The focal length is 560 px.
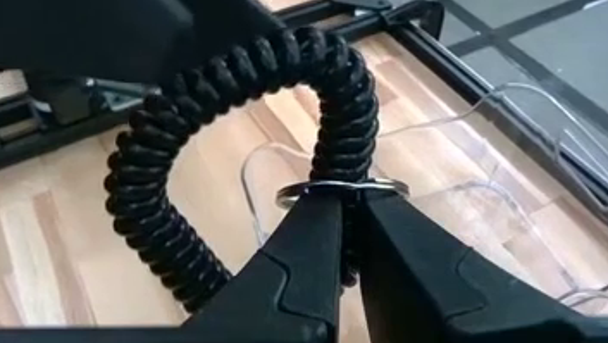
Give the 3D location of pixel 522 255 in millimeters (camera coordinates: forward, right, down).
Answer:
(470, 180, 68)

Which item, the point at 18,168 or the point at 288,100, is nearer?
the point at 18,168

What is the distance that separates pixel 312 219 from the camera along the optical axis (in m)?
0.09

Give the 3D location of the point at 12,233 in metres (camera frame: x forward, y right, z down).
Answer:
(0.467, -0.240, 0.050)

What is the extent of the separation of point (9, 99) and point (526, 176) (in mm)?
501

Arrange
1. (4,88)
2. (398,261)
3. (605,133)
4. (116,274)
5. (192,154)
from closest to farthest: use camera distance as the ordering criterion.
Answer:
(398,261) < (116,274) < (192,154) < (4,88) < (605,133)

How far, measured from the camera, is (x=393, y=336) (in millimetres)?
84

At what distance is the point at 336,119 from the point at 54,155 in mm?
492

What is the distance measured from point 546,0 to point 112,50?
2511 mm

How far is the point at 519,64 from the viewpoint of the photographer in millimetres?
1996

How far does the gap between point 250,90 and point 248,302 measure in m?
0.04

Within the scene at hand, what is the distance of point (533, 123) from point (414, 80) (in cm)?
13.2

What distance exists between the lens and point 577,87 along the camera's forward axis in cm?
193.2

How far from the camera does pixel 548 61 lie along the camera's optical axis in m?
2.02

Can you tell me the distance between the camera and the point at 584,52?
2053 millimetres

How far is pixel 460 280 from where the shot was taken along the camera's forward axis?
70mm

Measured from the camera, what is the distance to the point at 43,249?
459 millimetres

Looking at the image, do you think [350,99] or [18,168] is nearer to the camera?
[350,99]

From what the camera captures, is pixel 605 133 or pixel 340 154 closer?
pixel 340 154

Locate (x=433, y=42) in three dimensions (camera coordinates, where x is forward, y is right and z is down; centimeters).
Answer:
(63.3, 14.9, -14.9)

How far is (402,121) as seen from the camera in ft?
1.85

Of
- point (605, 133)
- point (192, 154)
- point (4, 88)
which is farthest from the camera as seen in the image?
point (605, 133)

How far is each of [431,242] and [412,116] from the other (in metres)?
0.50
